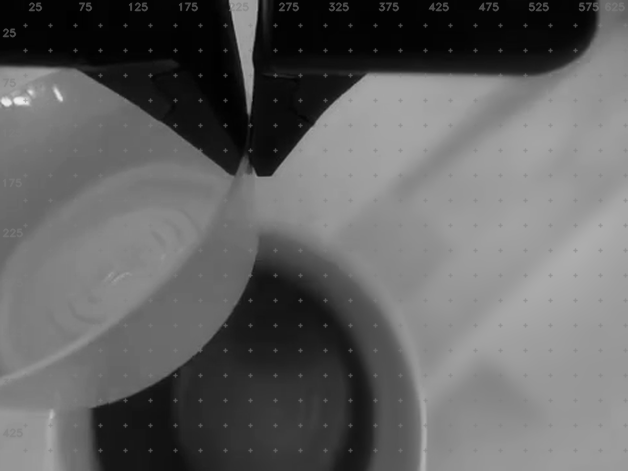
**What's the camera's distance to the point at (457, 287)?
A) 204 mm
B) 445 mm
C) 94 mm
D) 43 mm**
A

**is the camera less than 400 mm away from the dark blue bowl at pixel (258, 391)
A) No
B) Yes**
B

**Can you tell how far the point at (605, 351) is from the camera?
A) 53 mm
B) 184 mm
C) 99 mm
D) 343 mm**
B

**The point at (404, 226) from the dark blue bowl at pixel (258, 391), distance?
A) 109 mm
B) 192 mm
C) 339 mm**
A

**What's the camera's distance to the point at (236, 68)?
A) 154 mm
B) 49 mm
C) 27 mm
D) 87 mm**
D

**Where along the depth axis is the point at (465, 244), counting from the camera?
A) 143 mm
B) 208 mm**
B

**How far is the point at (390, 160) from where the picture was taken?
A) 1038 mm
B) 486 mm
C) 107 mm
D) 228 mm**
D

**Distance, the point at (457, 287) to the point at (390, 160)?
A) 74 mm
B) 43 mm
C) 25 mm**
A

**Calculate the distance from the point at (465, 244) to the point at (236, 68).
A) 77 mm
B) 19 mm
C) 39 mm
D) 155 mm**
D

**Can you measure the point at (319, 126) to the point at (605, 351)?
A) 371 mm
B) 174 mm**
B

